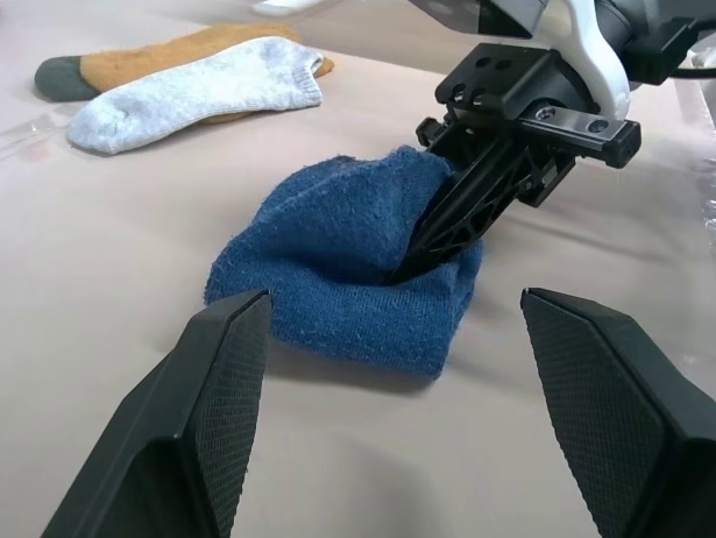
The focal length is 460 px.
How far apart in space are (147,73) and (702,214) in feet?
1.166

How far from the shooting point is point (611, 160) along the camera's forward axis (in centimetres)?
14.5

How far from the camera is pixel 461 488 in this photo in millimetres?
123

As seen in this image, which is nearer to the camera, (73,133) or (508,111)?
(508,111)

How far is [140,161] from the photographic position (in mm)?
249

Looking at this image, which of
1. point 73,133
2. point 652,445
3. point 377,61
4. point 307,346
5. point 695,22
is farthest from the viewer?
point 377,61

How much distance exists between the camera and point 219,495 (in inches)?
2.65

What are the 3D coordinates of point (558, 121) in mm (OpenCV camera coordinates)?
(68, -50, 156)

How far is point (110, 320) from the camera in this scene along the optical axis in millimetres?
162

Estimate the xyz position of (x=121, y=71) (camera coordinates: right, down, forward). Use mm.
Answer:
(-168, -140, 320)

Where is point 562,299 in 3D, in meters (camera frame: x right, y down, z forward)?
(0.040, 0.006, 0.088)

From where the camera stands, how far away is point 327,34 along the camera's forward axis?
43.2 centimetres

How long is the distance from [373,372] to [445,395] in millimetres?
24

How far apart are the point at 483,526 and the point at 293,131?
0.776ft

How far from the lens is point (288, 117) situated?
29.9 centimetres

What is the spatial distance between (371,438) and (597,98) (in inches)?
5.87

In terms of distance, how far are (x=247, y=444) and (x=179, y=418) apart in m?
0.024

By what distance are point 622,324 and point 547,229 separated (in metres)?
0.149

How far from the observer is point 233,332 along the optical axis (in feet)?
0.258

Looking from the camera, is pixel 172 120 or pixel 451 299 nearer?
pixel 451 299

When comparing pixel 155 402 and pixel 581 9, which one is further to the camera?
pixel 581 9

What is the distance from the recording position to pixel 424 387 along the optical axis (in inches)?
5.79

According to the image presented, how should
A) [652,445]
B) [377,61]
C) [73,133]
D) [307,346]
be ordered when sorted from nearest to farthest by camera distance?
[652,445]
[307,346]
[73,133]
[377,61]
